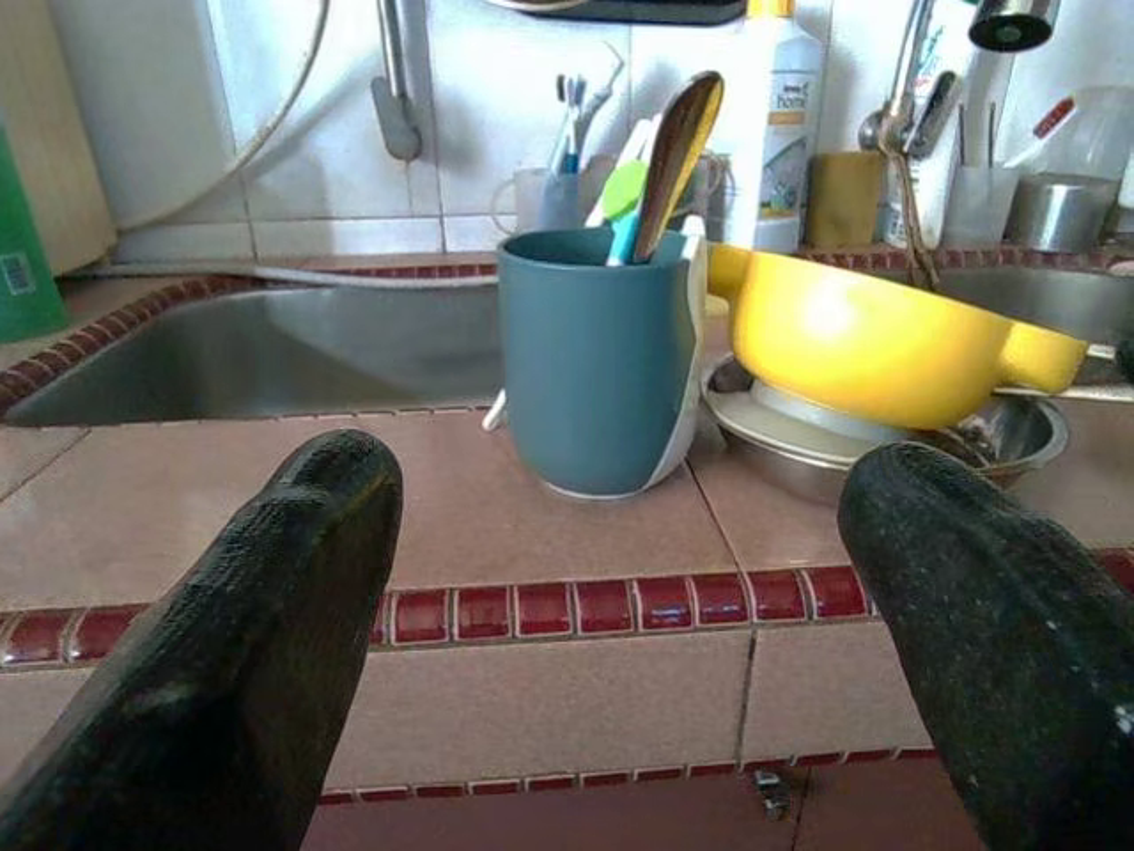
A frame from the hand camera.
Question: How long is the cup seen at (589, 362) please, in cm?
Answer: Roughly 12.0 centimetres

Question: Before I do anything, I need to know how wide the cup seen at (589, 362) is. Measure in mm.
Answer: Roughly 78 millimetres

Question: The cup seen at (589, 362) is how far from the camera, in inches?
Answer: Roughly 10.1 inches

